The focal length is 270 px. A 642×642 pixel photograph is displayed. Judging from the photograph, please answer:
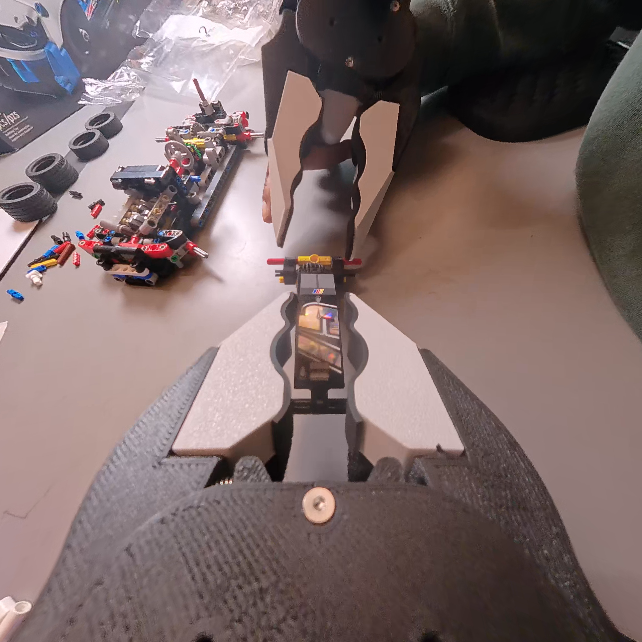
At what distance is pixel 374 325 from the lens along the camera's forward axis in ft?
0.350

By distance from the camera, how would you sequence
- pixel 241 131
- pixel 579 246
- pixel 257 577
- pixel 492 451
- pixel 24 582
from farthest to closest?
pixel 241 131 → pixel 579 246 → pixel 24 582 → pixel 492 451 → pixel 257 577

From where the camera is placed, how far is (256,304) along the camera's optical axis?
210 mm

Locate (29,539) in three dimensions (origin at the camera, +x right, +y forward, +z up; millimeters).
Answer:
(-169, 156, -127)

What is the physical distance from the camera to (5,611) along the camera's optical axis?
136 mm

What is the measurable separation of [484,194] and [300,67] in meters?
0.171

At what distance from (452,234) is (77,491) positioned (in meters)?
0.311

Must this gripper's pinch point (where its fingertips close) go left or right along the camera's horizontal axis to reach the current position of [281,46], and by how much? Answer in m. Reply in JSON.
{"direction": "left", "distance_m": 0.024}

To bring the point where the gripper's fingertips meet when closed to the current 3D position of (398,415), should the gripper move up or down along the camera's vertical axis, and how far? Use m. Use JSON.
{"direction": "down", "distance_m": 0.039}

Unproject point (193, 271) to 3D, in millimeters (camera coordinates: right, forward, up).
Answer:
(-111, 235, 43)

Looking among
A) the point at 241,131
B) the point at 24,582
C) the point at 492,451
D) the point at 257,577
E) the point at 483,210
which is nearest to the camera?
the point at 257,577

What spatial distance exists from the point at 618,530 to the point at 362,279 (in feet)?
0.609

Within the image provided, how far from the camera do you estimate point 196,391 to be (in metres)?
0.078

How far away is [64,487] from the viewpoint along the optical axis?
0.167 meters

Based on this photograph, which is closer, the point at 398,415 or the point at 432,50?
the point at 398,415

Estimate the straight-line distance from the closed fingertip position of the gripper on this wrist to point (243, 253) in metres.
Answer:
0.117

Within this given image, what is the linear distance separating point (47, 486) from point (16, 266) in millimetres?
231

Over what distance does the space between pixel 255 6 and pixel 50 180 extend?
1.292 feet

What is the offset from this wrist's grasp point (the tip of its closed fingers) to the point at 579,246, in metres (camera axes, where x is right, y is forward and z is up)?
(0.185, 0.041, 0.039)

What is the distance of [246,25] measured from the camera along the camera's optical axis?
1.331 ft

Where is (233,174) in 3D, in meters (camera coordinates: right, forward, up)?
(-0.095, 0.292, 0.159)

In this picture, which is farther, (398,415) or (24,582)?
(24,582)

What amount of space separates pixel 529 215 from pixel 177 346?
291mm

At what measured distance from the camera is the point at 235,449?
0.063 meters

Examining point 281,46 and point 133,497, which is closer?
point 133,497

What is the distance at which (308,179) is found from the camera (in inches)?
10.64

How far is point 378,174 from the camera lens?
17.8cm
